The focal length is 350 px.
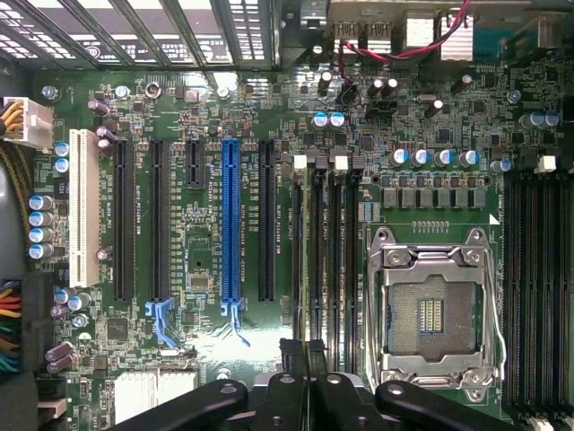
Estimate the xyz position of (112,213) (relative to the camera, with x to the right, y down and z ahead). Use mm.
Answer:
(-101, -4, 205)

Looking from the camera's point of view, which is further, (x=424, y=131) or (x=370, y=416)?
(x=424, y=131)

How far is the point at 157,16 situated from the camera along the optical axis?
0.501 feet

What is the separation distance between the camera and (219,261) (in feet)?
0.676

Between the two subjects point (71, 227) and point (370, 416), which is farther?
point (71, 227)

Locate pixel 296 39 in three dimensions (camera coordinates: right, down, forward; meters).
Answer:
(0.006, -0.100, 0.195)

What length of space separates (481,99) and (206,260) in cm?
18.9

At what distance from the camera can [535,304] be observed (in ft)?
0.689

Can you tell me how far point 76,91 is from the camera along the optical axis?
20.4 cm

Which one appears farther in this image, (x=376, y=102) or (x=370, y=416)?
(x=376, y=102)

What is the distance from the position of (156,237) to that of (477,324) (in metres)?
0.195

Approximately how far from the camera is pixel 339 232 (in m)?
0.206

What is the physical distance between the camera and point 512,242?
20.6cm

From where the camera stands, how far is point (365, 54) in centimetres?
18.7

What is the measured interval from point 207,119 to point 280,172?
0.172 feet

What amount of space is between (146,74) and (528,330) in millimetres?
271

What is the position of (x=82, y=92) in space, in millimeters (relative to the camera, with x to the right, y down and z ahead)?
(-119, -75, 204)

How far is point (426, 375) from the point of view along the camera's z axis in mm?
204

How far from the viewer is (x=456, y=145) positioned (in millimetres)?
209

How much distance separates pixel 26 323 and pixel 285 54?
7.99 inches
